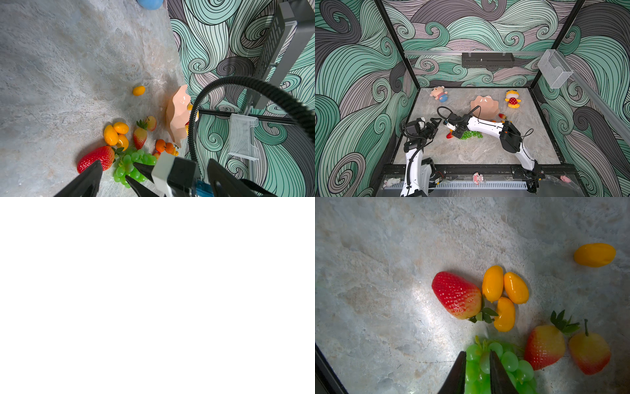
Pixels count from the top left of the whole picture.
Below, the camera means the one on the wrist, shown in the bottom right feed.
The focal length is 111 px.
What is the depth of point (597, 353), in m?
0.125
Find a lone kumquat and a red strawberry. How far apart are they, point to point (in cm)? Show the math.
Lone kumquat: pixel (594, 255), depth ≈ 12.1 cm
Red strawberry: pixel (456, 295), depth ≈ 11.0 cm
Difference in the image plane ≈ 15.4 cm
Depth difference = 12.1 - 11.0 = 1.1 cm
Total distance = √(difference in the image plane² + depth difference²) = √(15.4² + 1.1²) = 15.4 cm
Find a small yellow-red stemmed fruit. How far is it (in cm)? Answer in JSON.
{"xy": [589, 352], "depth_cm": 12.7}
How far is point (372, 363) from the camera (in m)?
0.145
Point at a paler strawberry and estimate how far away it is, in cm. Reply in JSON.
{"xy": [544, 347], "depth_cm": 12.3}
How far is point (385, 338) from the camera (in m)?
0.142
